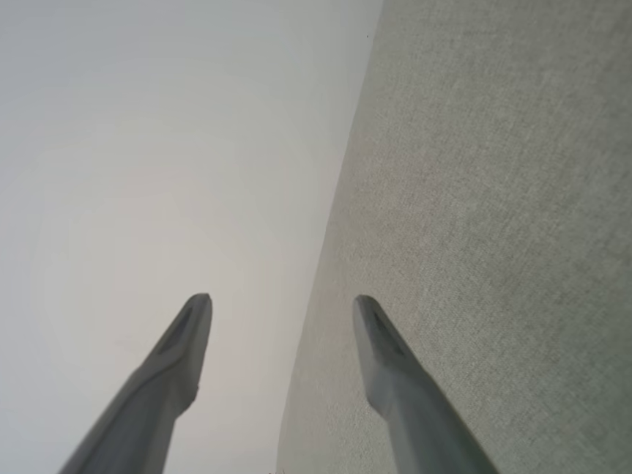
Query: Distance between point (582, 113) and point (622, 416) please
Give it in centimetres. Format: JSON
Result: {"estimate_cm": 10.6}
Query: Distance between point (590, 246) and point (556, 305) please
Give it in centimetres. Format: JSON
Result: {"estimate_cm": 2.5}
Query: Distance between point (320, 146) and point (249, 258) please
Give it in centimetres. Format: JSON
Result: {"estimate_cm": 22.2}
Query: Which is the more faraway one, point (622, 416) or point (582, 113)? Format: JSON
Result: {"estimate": "point (582, 113)"}
